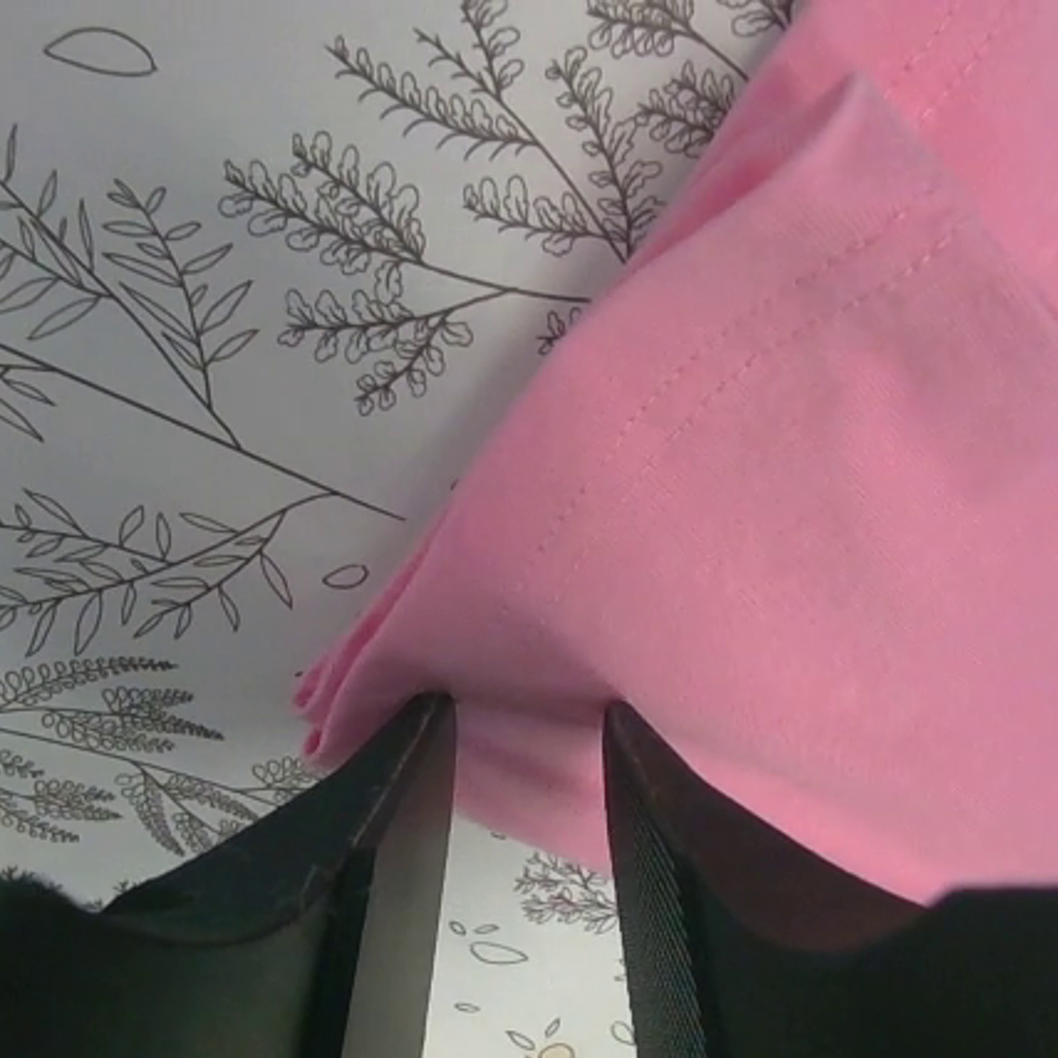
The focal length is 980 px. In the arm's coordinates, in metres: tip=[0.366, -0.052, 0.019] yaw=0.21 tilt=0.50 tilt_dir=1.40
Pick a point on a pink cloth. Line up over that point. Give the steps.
Pink cloth: pixel (925, 481)
Where the gripper would land: (519, 721)
Offset right in the image ≈ 0.062 m
Offset up in the image ≈ 0.035 m
Image right, in the arm's axes = (cos(yaw), sin(yaw)) = (cos(0.21), sin(0.21)) = (0.978, 0.208)
Image up, in the arm's axes = (-sin(yaw), cos(yaw)) = (-0.208, 0.978)
Move = offset right × image right + offset up × image up = 0.062 × (0.978, 0.208) + 0.035 × (-0.208, 0.978) = (0.053, 0.047) m
Goal = tip + move = (0.366, -0.052) + (0.053, 0.047) = (0.419, -0.005) m
Distance to move = √(0.053² + 0.047²) = 0.071 m
Lined up before moving (within 0.02 m)? 0.071 ≥ 0.02, so no
